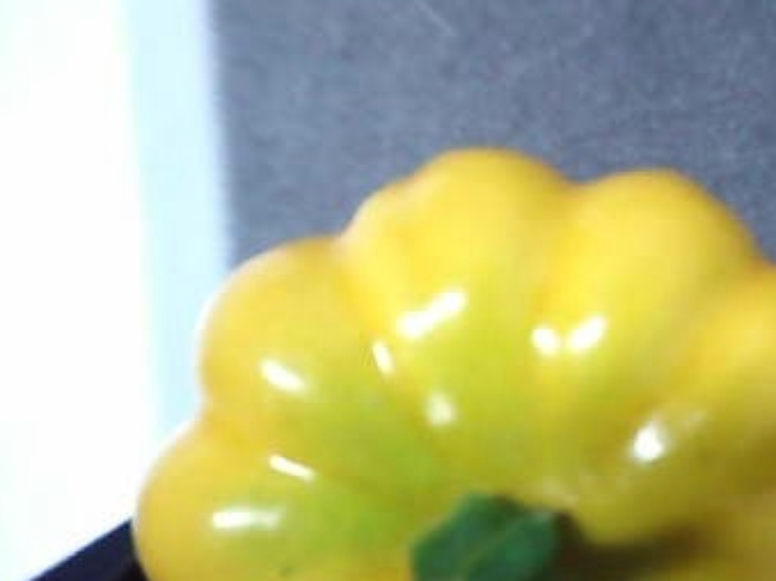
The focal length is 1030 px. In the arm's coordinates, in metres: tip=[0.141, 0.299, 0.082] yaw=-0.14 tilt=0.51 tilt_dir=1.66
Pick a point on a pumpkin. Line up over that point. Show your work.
Pumpkin: pixel (529, 481)
Spot straight below the gripper: (532, 519)
Gap right in the picture ≈ 0.004 m
Gap up in the picture ≈ 0.007 m
Picture right, in the arm's axes = (cos(yaw), sin(yaw)) = (cos(-0.14), sin(-0.14)) = (0.990, -0.140)
Picture up, in the arm's axes = (-sin(yaw), cos(yaw)) = (0.140, 0.990)
Move = gap right · picture right + gap up · picture up = 0.004 · (0.990, -0.140) + 0.007 · (0.140, 0.990) = (0.005, 0.006) m
New position = tip + move = (0.141, 0.299) + (0.005, 0.006) = (0.146, 0.305) m
Distance to move = √(0.005² + 0.006²) = 0.008 m
Lined up already (within 0.02 m)? 0.008 < 0.02, so yes
